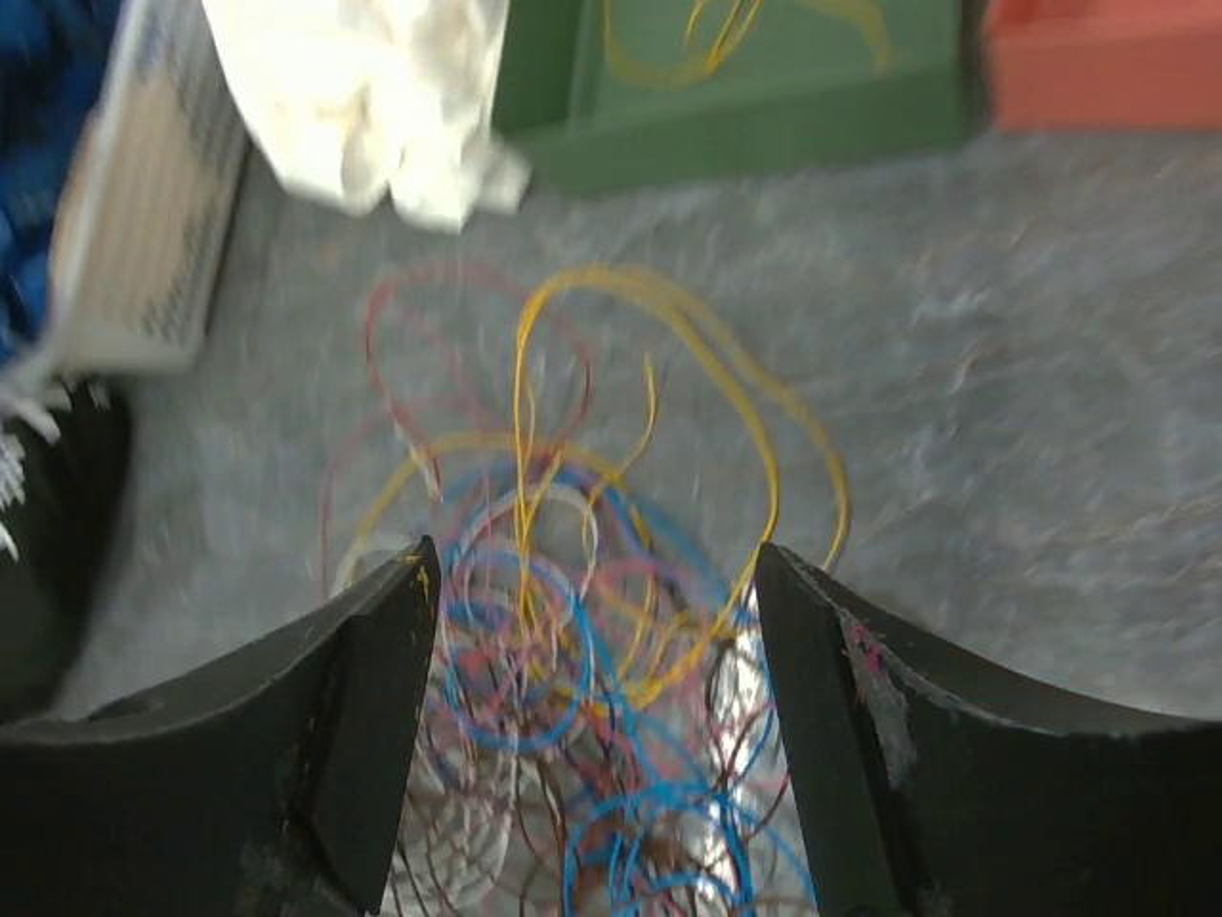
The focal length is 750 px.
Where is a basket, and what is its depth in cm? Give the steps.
Position in the image: (146, 205)
Opposite edges: (67, 182), (227, 228)
Apparent size = √((227 − 67)² + (228 − 182)²) = 166 px
Actual size ≈ 11.0 cm
Distance from the camera = focal length × actual size ÷ apparent size = 750 × 11.0 ÷ 166 = 49.7 cm
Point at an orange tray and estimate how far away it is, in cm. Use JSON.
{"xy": [1072, 62], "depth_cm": 23.7}
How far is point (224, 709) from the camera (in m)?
0.073
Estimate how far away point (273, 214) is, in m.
0.512
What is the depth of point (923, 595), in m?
0.275
